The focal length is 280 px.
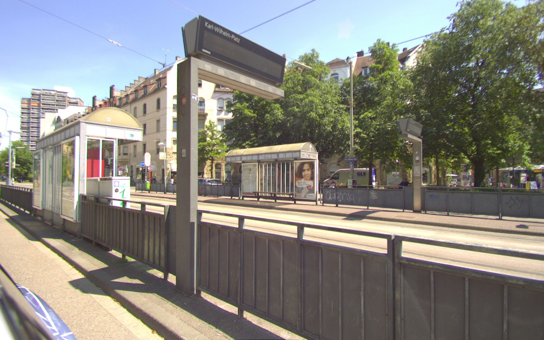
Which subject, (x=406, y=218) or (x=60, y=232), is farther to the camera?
(x=406, y=218)

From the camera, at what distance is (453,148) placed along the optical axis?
19.2m

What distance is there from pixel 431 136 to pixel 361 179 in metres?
14.6

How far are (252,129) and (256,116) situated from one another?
2.24 meters

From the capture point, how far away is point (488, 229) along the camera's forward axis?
24.9 feet

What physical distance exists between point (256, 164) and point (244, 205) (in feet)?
9.67

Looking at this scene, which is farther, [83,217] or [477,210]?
[477,210]

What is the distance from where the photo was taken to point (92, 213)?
563 cm

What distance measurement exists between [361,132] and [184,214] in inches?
689

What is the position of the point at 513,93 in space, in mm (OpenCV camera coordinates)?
(14274, -4289, 16400)

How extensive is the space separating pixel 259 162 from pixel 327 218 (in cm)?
665

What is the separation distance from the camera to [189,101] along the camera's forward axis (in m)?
3.17

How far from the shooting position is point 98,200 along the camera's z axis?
5.57 metres

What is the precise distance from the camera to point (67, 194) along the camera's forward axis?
6637 millimetres

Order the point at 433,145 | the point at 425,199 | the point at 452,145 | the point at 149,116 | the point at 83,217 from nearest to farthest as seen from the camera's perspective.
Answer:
the point at 83,217
the point at 425,199
the point at 452,145
the point at 433,145
the point at 149,116

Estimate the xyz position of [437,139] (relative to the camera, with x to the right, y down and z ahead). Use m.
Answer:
(10.47, -1.76, 17.41)

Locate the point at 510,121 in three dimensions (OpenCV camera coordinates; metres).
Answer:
(16.40, -3.15, 19.13)

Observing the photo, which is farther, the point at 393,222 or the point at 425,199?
the point at 425,199

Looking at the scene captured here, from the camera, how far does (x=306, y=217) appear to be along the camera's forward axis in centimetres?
1049

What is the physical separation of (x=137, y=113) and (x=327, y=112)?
1565 inches

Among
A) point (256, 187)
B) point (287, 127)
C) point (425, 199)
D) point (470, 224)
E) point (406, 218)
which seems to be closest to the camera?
point (470, 224)

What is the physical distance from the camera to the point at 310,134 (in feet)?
85.3

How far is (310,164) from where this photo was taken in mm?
13584
